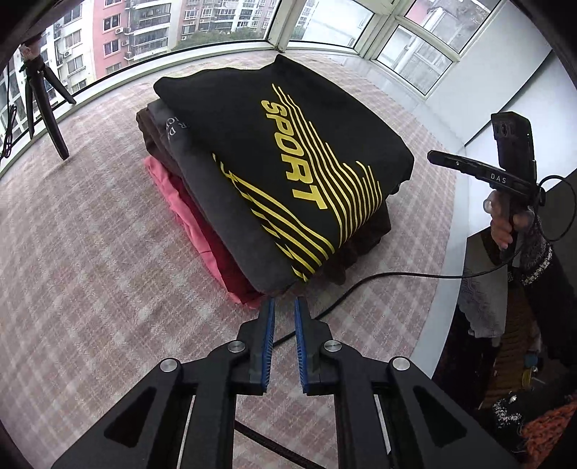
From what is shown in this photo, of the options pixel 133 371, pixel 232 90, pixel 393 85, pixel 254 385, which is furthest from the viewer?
pixel 393 85

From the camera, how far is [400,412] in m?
0.04

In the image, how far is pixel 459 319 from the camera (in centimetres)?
68.7

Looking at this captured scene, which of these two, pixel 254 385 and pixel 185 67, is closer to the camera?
pixel 254 385

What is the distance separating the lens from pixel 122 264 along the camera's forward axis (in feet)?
0.58

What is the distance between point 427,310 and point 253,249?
10.92 inches

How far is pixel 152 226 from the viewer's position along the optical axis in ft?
0.66

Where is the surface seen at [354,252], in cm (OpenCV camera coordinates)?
(7.5, 1.1, 23.3)

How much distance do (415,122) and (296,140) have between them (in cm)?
66.6

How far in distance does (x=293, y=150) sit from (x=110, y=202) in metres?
0.21

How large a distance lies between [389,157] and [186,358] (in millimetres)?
295

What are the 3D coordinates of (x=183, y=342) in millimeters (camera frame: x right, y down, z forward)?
(-92, 90, 170)

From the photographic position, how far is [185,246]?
0.676ft

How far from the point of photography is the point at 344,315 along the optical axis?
228 millimetres

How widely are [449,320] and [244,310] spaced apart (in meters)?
0.33

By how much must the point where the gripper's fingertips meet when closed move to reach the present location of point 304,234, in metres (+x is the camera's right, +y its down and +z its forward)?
(0.013, -0.041, 0.027)

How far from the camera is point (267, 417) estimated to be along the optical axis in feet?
0.53

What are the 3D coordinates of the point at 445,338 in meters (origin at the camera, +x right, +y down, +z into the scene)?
(0.257, 0.154, 0.264)

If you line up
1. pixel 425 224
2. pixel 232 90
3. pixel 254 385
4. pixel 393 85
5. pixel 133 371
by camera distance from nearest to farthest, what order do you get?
pixel 254 385, pixel 133 371, pixel 232 90, pixel 425 224, pixel 393 85

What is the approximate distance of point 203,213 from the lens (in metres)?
0.17

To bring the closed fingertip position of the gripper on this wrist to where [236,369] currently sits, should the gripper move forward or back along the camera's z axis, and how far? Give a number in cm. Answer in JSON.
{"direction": "back", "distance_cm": 6.5}

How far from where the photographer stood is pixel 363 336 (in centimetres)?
22.5

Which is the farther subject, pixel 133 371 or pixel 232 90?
pixel 232 90

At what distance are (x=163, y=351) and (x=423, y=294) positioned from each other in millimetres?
337

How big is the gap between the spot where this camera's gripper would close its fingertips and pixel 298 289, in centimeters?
9.6

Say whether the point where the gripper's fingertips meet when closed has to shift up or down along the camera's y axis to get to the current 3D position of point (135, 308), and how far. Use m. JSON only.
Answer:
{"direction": "down", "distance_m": 0.026}

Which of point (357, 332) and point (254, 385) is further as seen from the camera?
point (357, 332)
